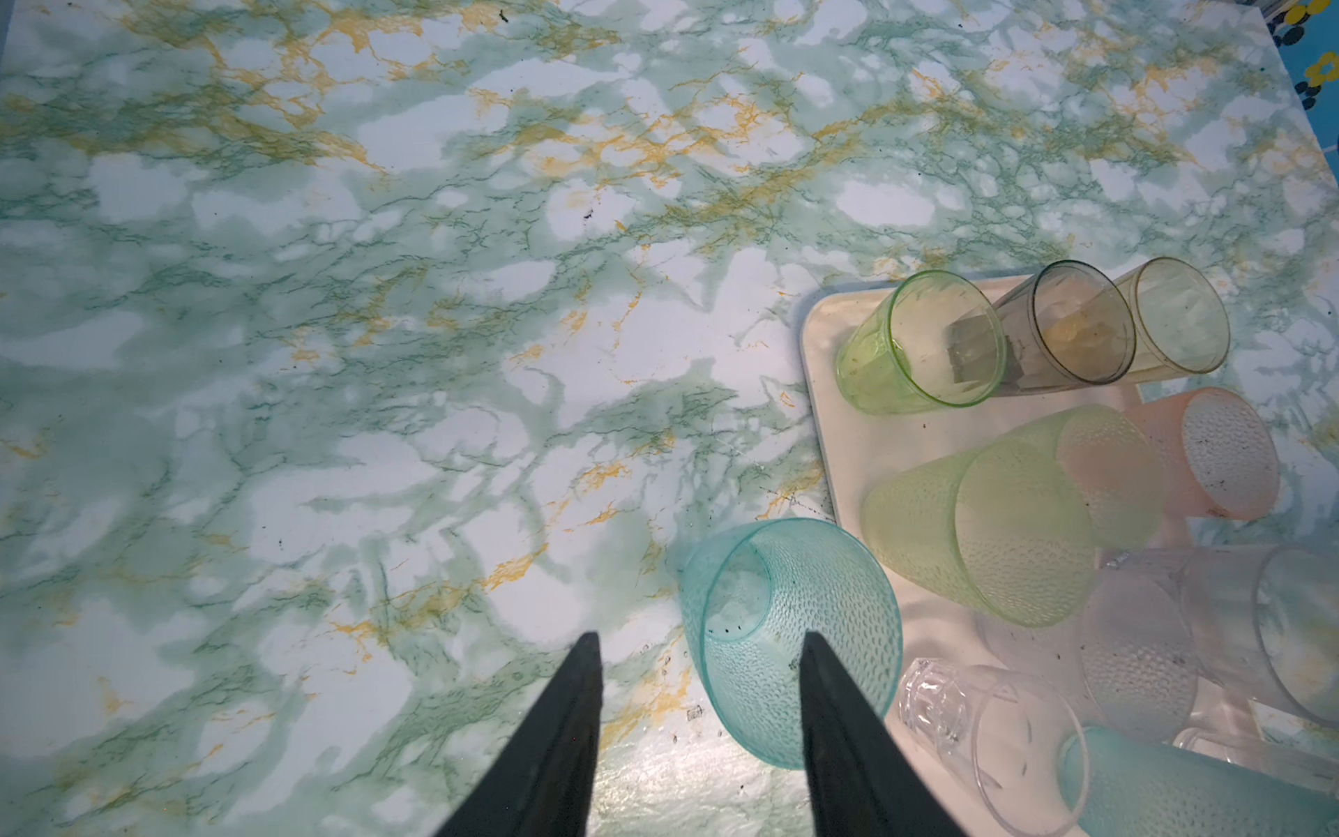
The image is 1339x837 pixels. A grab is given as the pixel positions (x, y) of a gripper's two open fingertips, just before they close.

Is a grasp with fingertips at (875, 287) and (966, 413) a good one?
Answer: Yes

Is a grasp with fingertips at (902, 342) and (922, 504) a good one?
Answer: No

